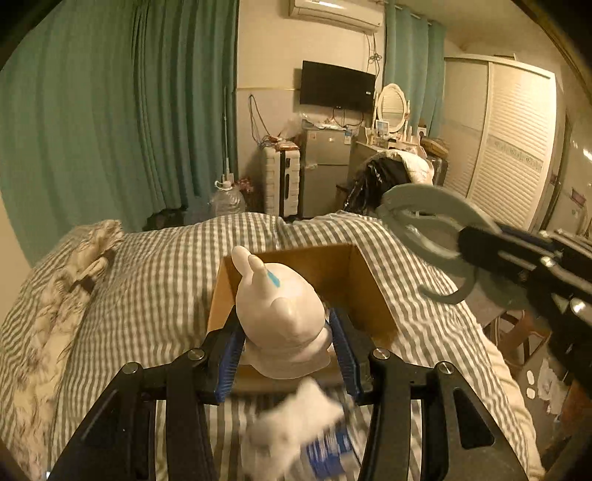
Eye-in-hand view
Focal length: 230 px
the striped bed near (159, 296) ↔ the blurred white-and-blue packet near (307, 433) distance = 12.7 inches
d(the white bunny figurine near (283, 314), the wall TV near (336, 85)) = 87.0 inches
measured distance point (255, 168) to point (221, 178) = 13.7 inches
